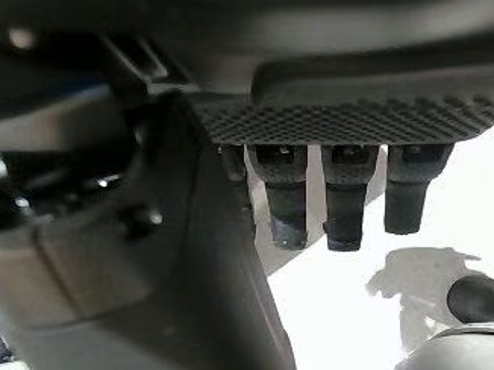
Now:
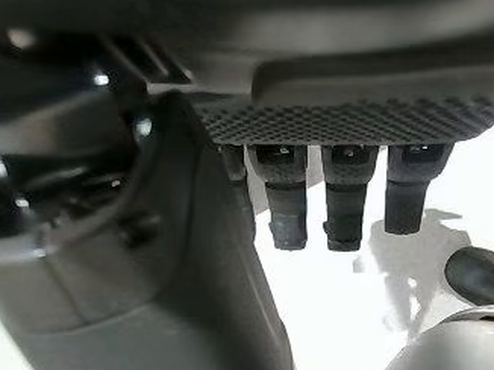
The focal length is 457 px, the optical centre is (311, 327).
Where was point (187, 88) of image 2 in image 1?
on the gripper
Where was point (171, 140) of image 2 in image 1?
on the gripper
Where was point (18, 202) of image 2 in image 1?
on the gripper
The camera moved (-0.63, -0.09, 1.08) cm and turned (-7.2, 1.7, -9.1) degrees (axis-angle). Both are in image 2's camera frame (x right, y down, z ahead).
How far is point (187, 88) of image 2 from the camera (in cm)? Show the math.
Same point in image 1: it moves with the camera, so can't triangulate
Estimated depth ≈ 5.7 cm
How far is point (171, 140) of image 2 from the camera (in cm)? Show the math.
Same point in image 1: it moves with the camera, so can't triangulate
Estimated depth ≈ 5.2 cm
